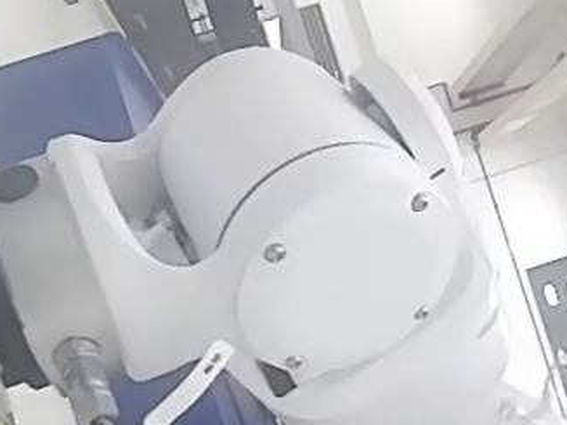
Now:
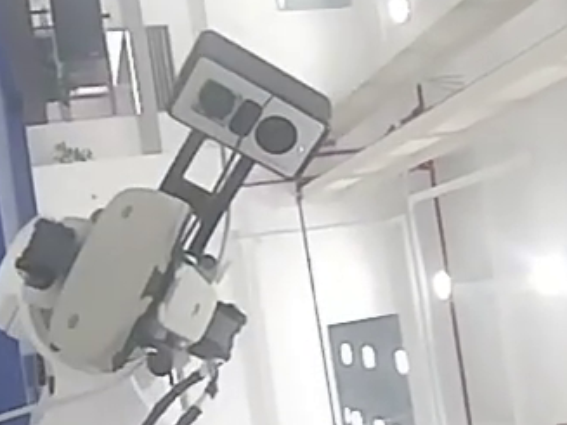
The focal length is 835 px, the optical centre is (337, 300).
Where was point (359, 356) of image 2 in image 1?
[565, 295]
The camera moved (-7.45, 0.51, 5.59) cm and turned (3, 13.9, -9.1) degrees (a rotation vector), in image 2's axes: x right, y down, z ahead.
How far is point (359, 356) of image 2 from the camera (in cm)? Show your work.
Match in image 1: (565, 295)
Lens distortion: small
With the camera's turn undone = (565, 295) rotated by (-3, -13.9, 9.1) degrees = (353, 357)
Shift in x = 353 - 359 = -6 px, too small to triangulate
Estimated depth ≈ 783.5 cm
